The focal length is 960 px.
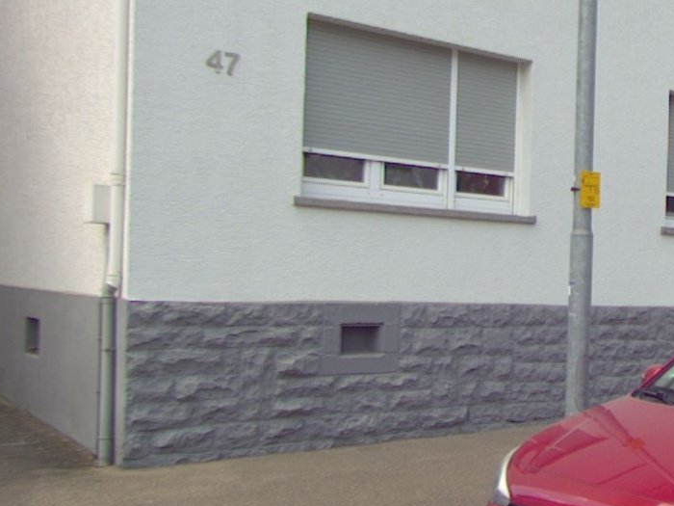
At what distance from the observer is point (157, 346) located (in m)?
7.02

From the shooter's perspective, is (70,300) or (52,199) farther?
(52,199)

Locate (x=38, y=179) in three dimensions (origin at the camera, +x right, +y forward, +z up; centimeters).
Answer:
(-248, 913, 60)

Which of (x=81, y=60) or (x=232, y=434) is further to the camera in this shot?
(x=81, y=60)

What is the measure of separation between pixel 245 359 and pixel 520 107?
132 inches

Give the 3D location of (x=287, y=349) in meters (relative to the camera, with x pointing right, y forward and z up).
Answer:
(-0.34, 7.42, -0.70)

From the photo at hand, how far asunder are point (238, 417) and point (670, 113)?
5212 millimetres

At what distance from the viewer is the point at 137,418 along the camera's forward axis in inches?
273

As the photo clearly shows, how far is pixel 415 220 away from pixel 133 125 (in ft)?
7.47

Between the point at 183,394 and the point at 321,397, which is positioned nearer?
the point at 183,394

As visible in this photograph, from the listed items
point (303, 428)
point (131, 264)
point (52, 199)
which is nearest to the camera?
point (131, 264)

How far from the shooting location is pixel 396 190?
8137 millimetres

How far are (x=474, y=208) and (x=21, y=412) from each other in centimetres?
424

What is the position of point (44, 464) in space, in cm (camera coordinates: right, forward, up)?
(-192, 707, -139)

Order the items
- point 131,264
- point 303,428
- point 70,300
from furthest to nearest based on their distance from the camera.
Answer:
1. point 70,300
2. point 303,428
3. point 131,264

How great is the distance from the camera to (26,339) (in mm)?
9238

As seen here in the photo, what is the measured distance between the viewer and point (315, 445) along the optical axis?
295 inches

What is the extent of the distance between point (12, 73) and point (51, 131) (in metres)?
1.59

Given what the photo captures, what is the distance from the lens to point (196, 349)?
23.3 ft

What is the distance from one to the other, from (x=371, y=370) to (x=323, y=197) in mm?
1372

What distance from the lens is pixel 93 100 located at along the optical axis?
7.81 m

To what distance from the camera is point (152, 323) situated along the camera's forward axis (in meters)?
6.97

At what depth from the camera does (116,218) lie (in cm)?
704
